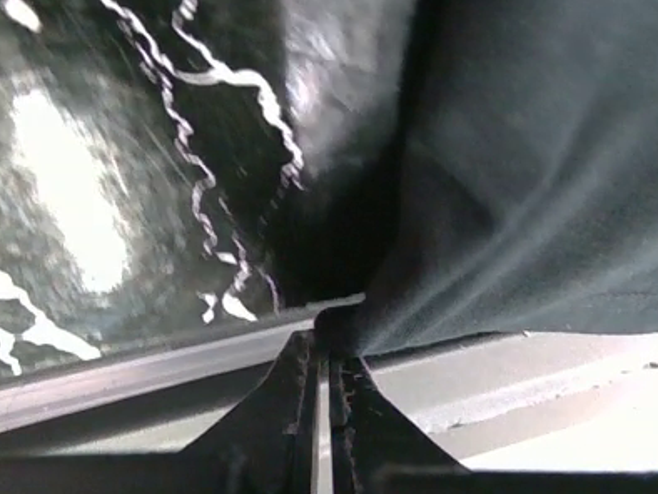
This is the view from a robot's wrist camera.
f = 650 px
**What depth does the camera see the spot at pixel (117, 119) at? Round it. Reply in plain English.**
The z-distance from the camera to the spot at pixel (117, 119) is 4 in.

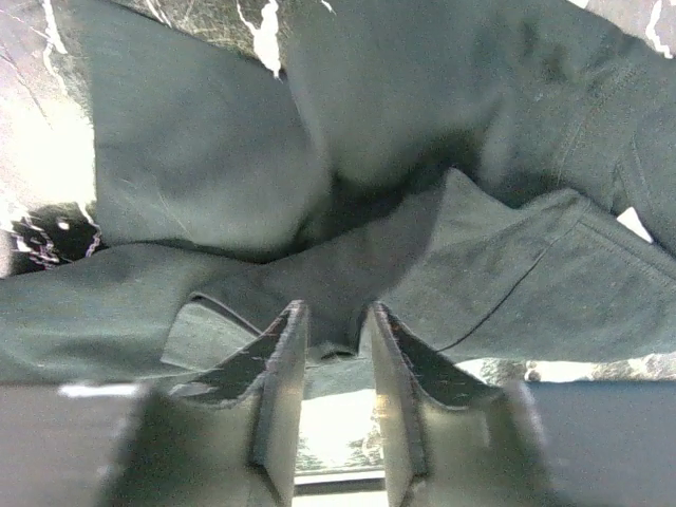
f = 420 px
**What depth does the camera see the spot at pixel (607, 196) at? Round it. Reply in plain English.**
The z-distance from the camera to the spot at pixel (607, 196) is 9 in.

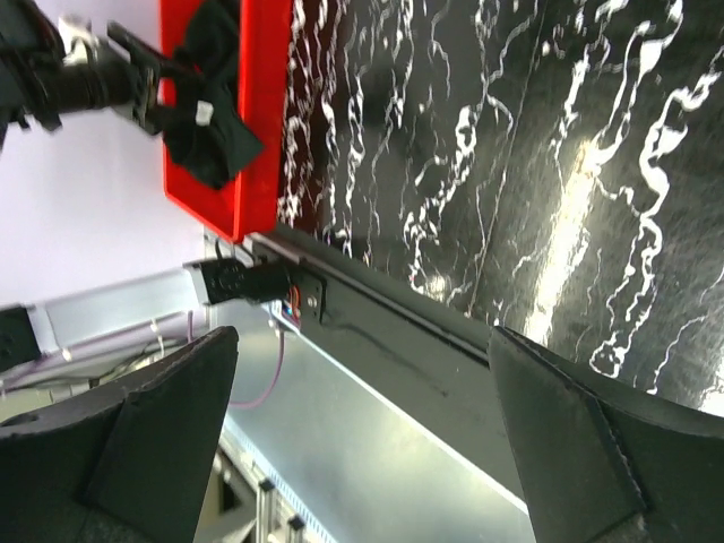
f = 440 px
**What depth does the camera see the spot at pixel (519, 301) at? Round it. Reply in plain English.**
The z-distance from the camera to the spot at pixel (519, 301) is 17 in.

